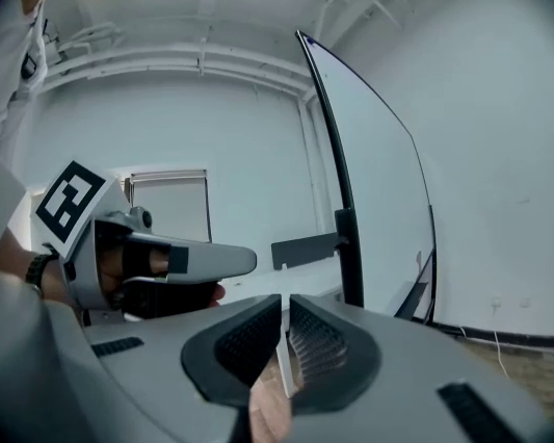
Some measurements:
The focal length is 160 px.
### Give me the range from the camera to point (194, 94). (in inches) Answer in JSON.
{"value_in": 52.4}

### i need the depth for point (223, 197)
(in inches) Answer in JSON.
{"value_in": 55.5}

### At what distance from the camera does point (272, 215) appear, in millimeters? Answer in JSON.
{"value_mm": 1560}

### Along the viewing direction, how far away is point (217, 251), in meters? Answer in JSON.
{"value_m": 0.117}

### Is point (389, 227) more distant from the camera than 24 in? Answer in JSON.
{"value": false}

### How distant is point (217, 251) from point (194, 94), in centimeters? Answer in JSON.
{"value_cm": 205.8}

